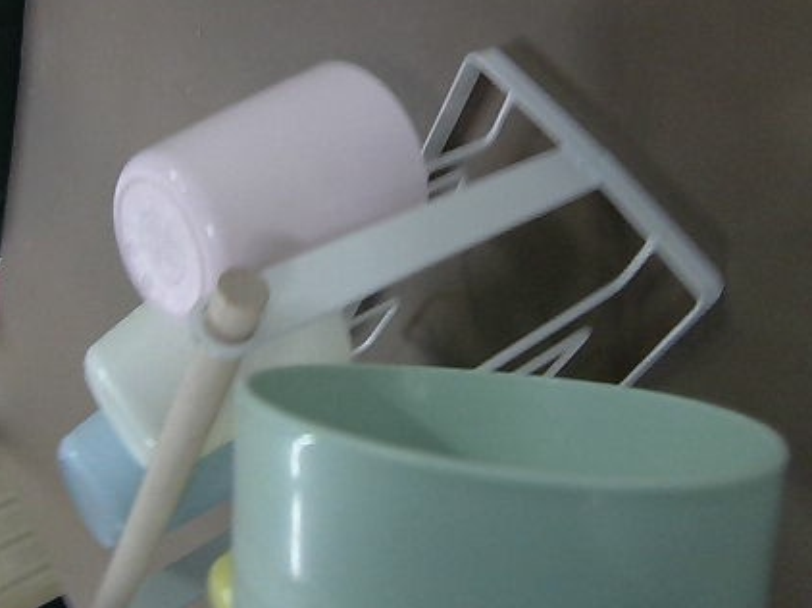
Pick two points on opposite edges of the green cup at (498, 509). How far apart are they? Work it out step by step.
True span ≈ 10.8 cm
Edges: (235, 509), (778, 509)
Span in the image = 778 - 235 = 543 px
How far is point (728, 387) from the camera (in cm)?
31.8
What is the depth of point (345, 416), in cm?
22.0
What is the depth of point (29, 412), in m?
0.83
